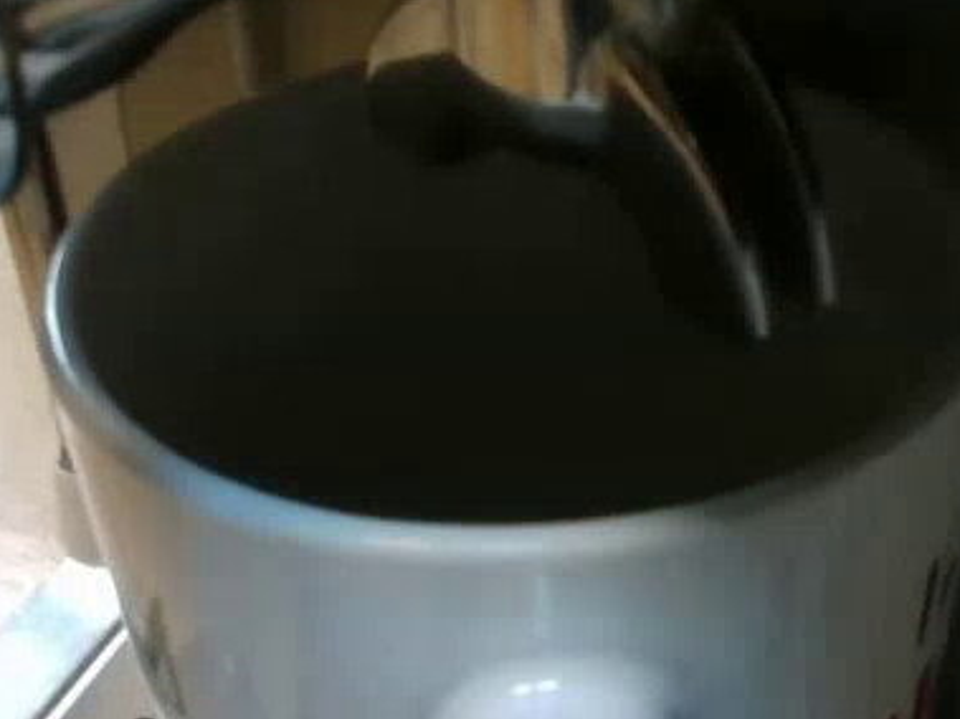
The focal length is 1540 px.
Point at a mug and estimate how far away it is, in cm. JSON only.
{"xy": [538, 682], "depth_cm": 10.9}
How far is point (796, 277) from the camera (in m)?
0.120
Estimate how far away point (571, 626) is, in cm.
10.8
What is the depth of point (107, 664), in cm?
23.1
